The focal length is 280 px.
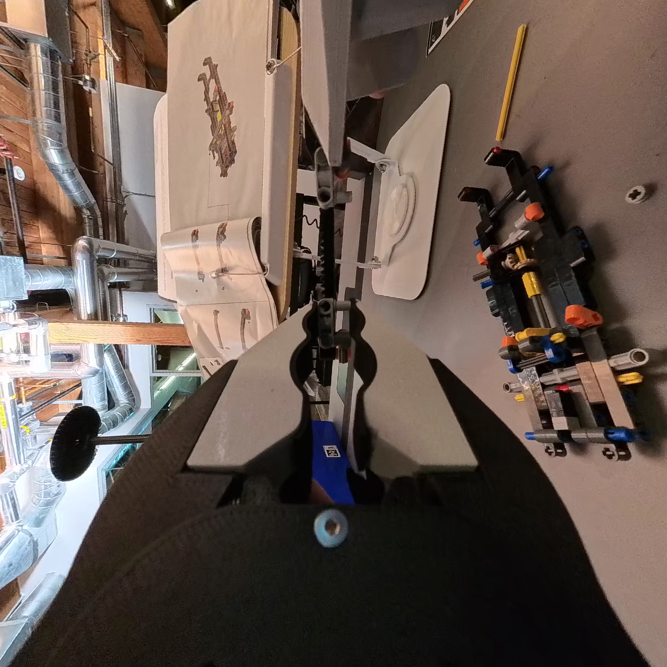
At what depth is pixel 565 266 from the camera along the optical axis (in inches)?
6.20

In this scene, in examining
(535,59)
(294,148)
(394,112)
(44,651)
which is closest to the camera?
(44,651)

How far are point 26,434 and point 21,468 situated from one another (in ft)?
1.68

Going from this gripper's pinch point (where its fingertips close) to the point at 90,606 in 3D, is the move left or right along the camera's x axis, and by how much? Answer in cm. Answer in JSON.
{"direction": "left", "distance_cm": 3.6}

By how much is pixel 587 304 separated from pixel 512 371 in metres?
0.05

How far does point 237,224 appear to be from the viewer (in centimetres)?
29.9

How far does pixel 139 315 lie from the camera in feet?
12.33

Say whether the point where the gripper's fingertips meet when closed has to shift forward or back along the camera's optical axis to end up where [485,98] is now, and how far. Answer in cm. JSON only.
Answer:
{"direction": "forward", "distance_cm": 8.4}

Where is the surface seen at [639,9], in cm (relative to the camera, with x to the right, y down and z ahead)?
(15.0, -15.9, 13.7)

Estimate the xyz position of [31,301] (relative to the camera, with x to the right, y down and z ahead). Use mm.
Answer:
(-2983, -320, 2760)

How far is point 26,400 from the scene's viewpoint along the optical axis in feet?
9.60

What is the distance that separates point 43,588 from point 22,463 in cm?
137.7

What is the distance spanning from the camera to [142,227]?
4106mm

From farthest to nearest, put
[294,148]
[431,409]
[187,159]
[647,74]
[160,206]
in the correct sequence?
[160,206], [187,159], [294,148], [647,74], [431,409]

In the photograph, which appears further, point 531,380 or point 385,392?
point 531,380

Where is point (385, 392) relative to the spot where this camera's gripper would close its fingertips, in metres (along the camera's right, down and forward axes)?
(0.015, 0.033, -0.070)

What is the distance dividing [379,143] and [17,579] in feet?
15.37

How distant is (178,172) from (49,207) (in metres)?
4.39

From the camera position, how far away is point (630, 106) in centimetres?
14.0

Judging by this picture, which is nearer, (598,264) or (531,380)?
(598,264)

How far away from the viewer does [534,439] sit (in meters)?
0.17

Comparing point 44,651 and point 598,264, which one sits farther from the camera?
point 598,264

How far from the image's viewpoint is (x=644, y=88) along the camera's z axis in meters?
0.14

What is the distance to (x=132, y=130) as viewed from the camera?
149.82 inches

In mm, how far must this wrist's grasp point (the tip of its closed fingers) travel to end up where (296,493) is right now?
100

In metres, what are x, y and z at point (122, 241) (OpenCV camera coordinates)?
(-3.019, -1.310, 4.004)

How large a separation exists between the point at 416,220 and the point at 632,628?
0.34 meters
